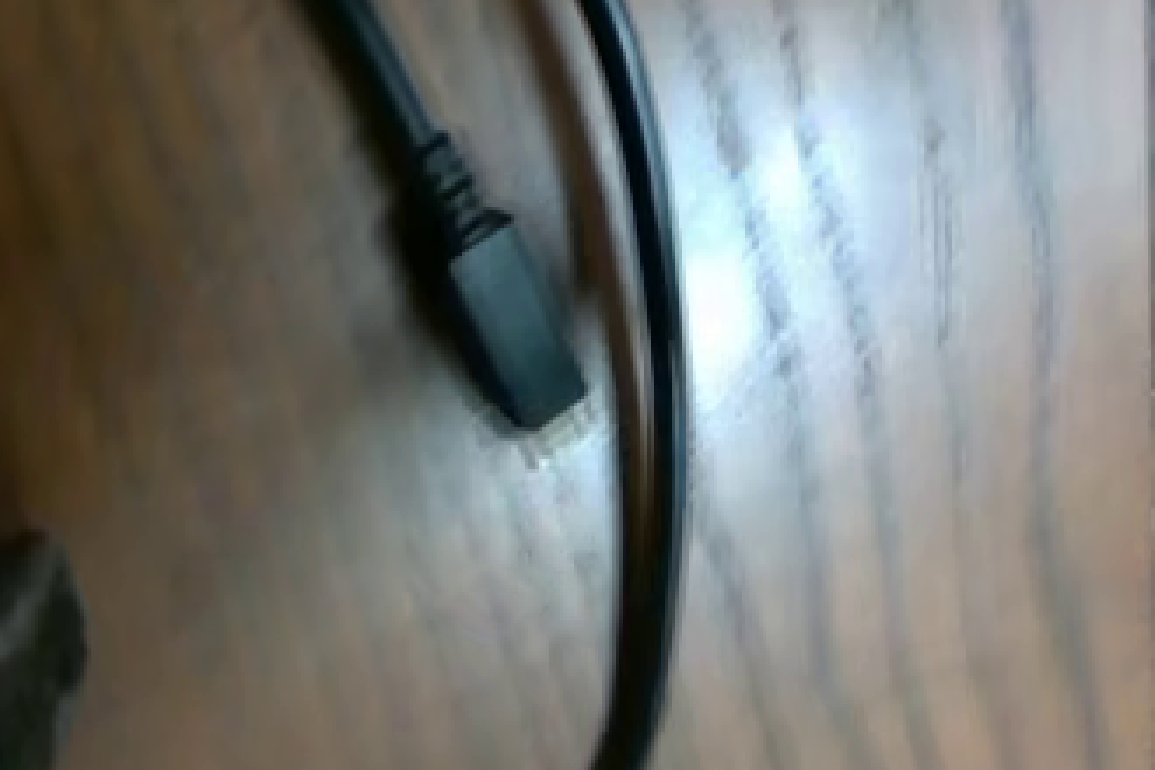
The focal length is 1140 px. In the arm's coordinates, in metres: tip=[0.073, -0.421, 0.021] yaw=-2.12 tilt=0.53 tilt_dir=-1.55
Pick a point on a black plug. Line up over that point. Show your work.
Black plug: at (502, 313)
Spot straight below the gripper: (497, 527)
Offset right in the picture ≈ -0.001 m
Offset up in the picture ≈ 0.024 m
Picture right, in the arm's axes = (cos(yaw), sin(yaw)) = (cos(-2.12), sin(-2.12)) = (-0.522, -0.853)
Picture up, in the arm's axes = (-sin(yaw), cos(yaw)) = (0.853, -0.522)
Move = offset right · picture right + offset up · picture up = -0.001 · (-0.522, -0.853) + 0.024 · (0.853, -0.522) = (0.021, -0.012) m
New position = tip + move = (0.073, -0.421) + (0.021, -0.012) = (0.094, -0.433) m
Length of the move = √(0.021² + (-0.012)²) = 0.024 m
Already lined up (within 0.02 m)? 0.024 ≥ 0.02, so no
